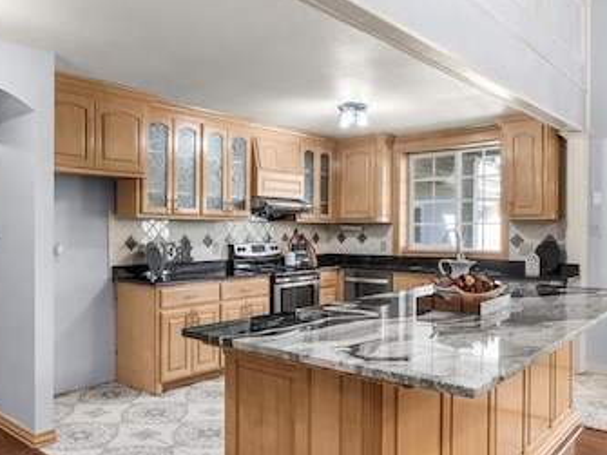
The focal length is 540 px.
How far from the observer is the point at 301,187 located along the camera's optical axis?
5.82m

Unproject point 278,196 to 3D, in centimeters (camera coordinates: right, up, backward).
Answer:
(-27, 31, -551)

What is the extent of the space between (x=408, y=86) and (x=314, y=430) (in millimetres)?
2786

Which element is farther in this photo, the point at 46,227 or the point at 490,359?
the point at 46,227

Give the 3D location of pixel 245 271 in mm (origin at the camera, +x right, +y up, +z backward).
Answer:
(-598, -442, -5441)

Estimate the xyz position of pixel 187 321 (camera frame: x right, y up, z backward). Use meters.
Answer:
(-0.95, -0.77, -4.35)

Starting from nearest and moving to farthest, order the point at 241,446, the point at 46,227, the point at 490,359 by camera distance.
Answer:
the point at 490,359
the point at 241,446
the point at 46,227

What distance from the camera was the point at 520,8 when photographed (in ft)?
11.5

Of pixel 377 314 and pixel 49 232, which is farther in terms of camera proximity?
pixel 49 232

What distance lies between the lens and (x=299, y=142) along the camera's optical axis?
585 centimetres

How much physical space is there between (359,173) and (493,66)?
10.4ft

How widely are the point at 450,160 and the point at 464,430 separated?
13.8 feet

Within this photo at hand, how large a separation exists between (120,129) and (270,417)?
2.78 meters

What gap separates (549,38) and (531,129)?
3.70 ft

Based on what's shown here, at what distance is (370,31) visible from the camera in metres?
2.26

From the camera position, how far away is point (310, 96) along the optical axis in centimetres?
431

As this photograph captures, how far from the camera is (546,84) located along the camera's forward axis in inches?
158

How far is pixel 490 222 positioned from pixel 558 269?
86 cm

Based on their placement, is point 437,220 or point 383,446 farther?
point 437,220

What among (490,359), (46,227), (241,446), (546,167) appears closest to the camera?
(490,359)

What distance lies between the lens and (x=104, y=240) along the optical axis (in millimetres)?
4437

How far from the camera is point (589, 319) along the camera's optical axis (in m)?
2.51

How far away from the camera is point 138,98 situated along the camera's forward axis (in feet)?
13.6
